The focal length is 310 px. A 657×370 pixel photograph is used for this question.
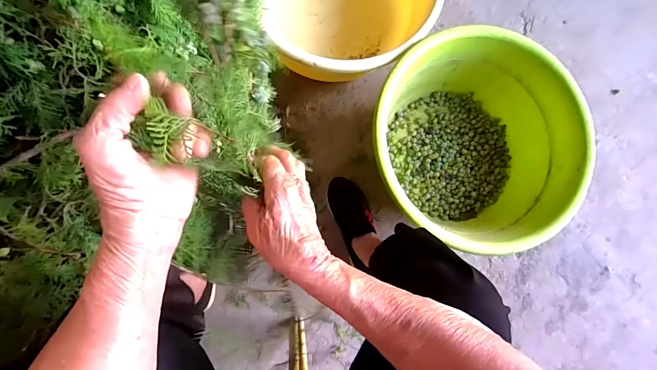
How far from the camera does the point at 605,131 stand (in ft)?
2.879

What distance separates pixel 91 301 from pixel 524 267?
90.3 centimetres

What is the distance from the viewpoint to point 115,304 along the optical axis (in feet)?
0.731

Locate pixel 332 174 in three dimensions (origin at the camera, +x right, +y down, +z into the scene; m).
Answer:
(0.009, -0.025, 0.770)

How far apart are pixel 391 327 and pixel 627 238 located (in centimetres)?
96.5

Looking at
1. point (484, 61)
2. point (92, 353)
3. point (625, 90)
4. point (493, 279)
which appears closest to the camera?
point (92, 353)

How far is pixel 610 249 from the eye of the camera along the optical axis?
0.834m

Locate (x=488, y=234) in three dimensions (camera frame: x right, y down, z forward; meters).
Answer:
(0.338, 0.105, 0.664)

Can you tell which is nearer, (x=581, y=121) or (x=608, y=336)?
(x=581, y=121)

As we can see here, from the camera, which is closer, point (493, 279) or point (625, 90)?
point (493, 279)

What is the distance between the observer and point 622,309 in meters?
0.840

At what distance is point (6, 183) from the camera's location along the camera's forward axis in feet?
1.438

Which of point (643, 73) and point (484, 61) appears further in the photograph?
point (643, 73)

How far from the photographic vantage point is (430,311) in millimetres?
269

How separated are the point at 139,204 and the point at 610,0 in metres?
1.269

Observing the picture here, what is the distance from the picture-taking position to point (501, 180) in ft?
2.571

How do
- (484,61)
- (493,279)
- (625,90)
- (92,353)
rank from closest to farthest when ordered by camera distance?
(92,353), (484,61), (493,279), (625,90)

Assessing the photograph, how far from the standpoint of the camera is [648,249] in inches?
34.08

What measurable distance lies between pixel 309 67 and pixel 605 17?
90.1 centimetres

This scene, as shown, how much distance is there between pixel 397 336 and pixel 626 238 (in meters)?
0.956

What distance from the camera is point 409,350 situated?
25.8cm

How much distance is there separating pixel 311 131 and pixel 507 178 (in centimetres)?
50.2

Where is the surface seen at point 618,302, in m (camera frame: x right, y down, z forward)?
(0.766, 0.309, 0.827)
